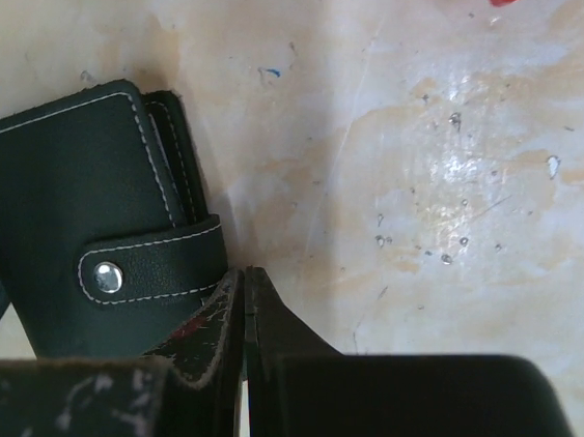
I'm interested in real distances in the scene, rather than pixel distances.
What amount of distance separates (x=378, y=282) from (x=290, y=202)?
0.127ft

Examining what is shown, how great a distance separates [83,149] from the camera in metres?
0.126

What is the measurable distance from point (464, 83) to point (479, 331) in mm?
79

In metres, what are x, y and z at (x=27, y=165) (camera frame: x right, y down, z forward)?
(-0.080, -0.016, 0.129)

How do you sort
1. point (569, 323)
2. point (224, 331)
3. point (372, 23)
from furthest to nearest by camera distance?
point (569, 323)
point (372, 23)
point (224, 331)

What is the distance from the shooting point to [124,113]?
0.122 m

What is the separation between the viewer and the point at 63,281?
0.139m

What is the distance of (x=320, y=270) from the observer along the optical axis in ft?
0.488

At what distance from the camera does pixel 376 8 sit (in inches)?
4.79

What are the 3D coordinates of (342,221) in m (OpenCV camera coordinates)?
(0.016, 0.001, 0.142)

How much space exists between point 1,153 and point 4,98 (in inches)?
0.94

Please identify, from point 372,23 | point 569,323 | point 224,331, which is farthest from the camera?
point 569,323

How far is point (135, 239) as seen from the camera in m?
0.130

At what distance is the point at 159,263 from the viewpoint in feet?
0.429

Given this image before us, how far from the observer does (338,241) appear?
14.5cm

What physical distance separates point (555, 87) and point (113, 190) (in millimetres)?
126

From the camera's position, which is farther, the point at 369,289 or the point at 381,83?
the point at 369,289

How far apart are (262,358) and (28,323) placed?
0.113 m

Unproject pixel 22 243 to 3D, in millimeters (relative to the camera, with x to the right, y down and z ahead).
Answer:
(-87, 8, 138)

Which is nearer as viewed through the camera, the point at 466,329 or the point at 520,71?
the point at 520,71

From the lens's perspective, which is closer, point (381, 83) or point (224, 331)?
point (224, 331)

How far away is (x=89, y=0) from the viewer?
127 millimetres

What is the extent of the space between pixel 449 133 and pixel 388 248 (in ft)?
0.128
